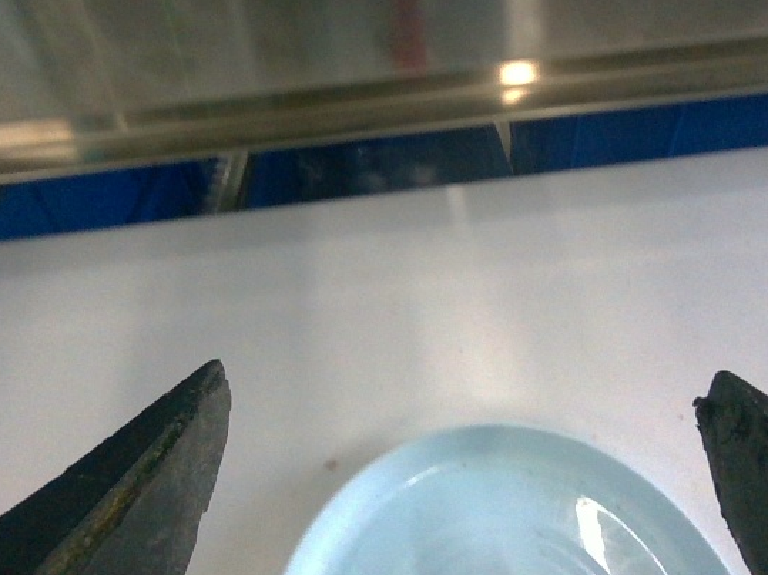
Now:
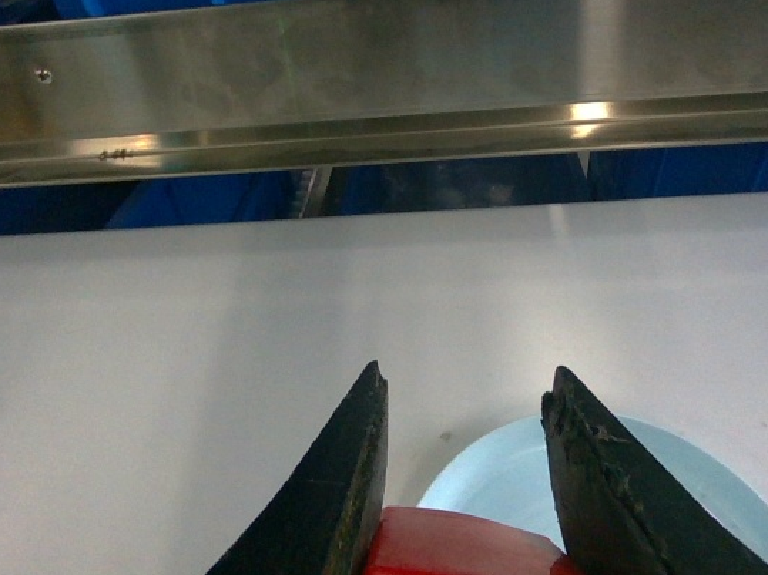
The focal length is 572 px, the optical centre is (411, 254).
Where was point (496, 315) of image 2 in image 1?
[391, 316]
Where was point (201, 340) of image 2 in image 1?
[53, 374]
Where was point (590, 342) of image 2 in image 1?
[495, 339]
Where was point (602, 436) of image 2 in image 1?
on the gripper
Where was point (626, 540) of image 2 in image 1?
on the gripper
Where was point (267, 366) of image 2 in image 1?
[129, 398]
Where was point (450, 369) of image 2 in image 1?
[340, 384]
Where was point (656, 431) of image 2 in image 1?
[562, 440]
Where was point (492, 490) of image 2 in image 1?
[383, 525]
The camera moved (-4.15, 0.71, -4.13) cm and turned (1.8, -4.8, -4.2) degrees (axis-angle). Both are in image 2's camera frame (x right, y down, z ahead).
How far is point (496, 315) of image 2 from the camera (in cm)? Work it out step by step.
In image 1: (391, 316)
Lens distortion: small
With the camera's turn undone = (391, 316) rotated by (-1.8, 4.8, 4.2) degrees = (434, 334)
Disparity in x = 434 - 496 = -62 px
Pixels from centre = 434 - 411 = 23 px
Depth = (focal length * move right - pixels from centre * move ahead) / disparity = (572 * (-4.15) - 23 * (-4.13)) / (-62) = (-2373.8 - (-94.99)) / (-62) = -2278.81 / (-62) = 36.8 cm
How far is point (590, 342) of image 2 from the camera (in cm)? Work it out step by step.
In image 1: (495, 339)
Lens distortion: small
With the camera's turn undone = (495, 339) rotated by (-1.8, 4.8, 4.2) degrees = (538, 367)
Disparity in x = 538 - 590 = -52 px
Pixels from centre = 538 - 411 = 127 px
Depth = (focal length * move right - pixels from centre * move ahead) / disparity = (572 * (-4.15) - 127 * (-4.13)) / (-52) = (-2373.8 - (-524.51)) / (-52) = -1849.29 / (-52) = 35.6 cm
